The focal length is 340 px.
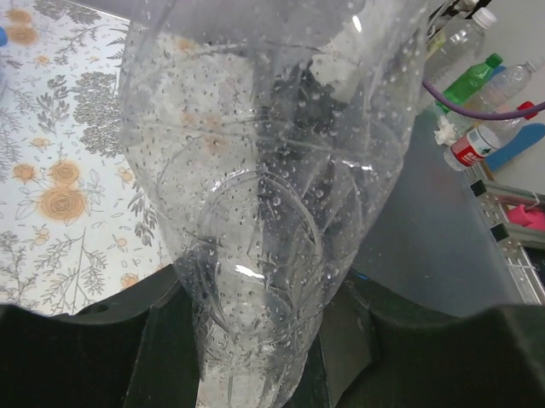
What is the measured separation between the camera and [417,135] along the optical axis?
75.2cm

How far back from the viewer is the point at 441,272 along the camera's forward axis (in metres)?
0.549

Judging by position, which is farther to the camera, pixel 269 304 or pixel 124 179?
pixel 124 179

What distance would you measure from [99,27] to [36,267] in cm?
40.3

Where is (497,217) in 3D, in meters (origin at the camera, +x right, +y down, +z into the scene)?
(0.470, 0.028, 0.699)

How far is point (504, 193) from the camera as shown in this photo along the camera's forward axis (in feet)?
2.326

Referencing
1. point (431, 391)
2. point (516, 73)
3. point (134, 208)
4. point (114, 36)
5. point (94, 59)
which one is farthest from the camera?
point (516, 73)

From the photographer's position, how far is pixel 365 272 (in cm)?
48.4

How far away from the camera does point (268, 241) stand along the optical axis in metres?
0.090

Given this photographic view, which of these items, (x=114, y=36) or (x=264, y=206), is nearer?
(x=264, y=206)

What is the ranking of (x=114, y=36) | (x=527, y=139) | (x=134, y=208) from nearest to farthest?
(x=134, y=208)
(x=114, y=36)
(x=527, y=139)

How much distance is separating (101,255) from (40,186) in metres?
0.105

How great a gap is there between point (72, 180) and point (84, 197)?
2.6cm

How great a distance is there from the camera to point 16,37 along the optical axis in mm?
450

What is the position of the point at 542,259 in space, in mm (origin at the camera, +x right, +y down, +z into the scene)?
(578, 118, 717)

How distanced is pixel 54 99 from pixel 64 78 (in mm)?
42

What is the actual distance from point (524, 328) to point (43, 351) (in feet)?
0.178

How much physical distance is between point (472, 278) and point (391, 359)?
0.625 metres

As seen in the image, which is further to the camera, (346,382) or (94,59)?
(94,59)

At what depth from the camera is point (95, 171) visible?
394mm

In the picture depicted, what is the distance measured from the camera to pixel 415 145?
28.59 inches

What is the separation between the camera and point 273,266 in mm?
92

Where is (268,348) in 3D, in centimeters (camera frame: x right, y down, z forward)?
(-0.1, 4.5, 10.3)
